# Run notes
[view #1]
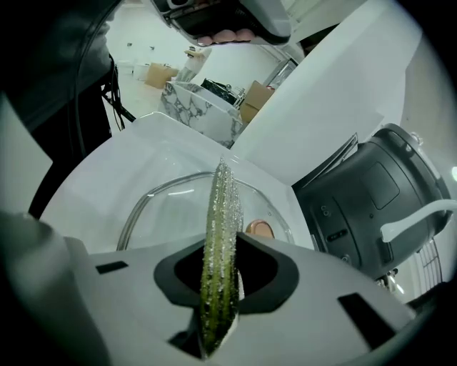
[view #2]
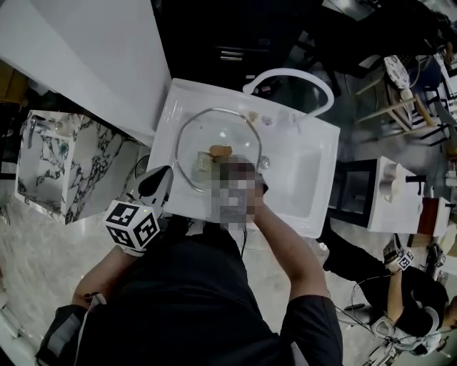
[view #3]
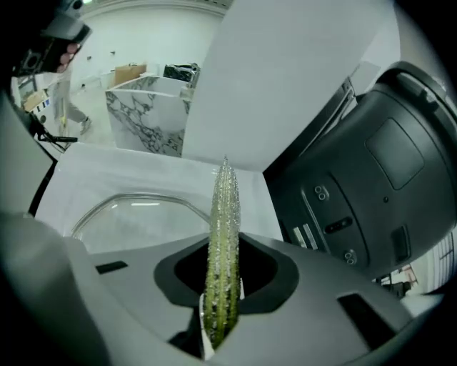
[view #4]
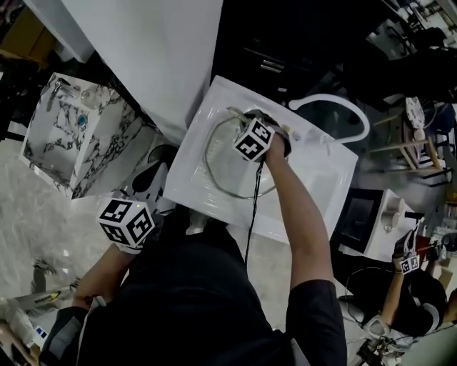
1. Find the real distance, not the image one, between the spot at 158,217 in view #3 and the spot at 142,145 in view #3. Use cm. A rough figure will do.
58 centimeters
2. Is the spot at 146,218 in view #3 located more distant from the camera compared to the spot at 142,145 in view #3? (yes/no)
No
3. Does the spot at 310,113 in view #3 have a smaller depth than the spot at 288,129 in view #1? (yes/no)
Yes
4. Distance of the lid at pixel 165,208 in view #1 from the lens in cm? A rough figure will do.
14 centimeters
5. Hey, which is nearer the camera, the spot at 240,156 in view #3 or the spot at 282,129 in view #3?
The spot at 282,129 in view #3
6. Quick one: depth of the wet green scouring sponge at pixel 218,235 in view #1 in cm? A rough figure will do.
7 centimeters
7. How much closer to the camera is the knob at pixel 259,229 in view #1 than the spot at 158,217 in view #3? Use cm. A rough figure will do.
4 centimeters
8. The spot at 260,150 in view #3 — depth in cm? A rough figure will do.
26 centimeters
